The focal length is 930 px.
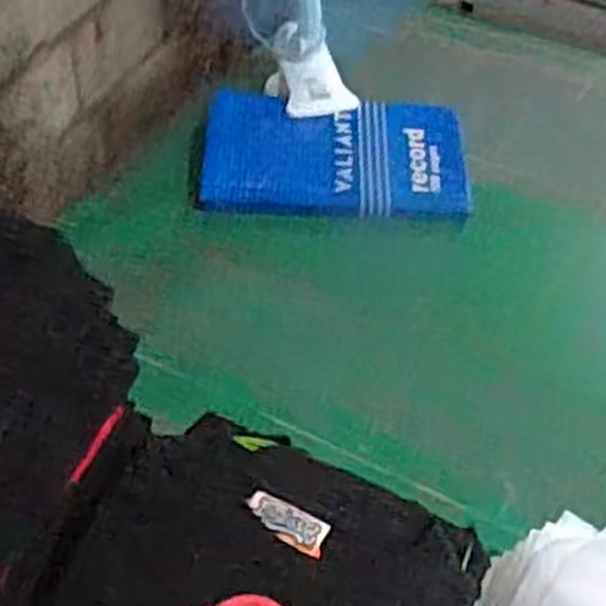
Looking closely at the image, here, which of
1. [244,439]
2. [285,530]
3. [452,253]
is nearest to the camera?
[285,530]

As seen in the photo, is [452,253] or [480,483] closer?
[480,483]

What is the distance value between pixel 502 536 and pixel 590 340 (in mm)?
257

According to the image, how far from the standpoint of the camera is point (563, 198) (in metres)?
1.080

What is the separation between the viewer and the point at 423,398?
0.834 m

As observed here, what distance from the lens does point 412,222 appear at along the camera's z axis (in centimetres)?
101.1

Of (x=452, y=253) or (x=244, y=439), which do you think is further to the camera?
(x=452, y=253)

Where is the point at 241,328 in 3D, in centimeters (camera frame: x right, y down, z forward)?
(-5.7, 2.4, 86.2)

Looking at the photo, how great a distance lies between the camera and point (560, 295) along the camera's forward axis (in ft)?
3.059

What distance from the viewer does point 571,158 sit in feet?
3.715

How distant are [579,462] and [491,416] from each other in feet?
0.279

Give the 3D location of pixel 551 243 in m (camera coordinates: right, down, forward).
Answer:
(0.265, -0.061, 1.002)

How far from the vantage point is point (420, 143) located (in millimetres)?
1080

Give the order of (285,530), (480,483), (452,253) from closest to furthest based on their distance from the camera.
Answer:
1. (285,530)
2. (480,483)
3. (452,253)

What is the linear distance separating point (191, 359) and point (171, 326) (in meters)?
0.040

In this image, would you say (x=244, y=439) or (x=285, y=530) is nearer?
(x=285, y=530)

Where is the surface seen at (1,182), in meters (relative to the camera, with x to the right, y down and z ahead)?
(-0.675, -0.265, 2.140)

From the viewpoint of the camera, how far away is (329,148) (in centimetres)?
107.3

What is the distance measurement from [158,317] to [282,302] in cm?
12.5

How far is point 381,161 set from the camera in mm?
1056

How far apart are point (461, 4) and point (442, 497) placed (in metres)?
0.895

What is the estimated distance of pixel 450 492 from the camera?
74.7 centimetres

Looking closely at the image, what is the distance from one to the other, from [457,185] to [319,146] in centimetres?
16.2
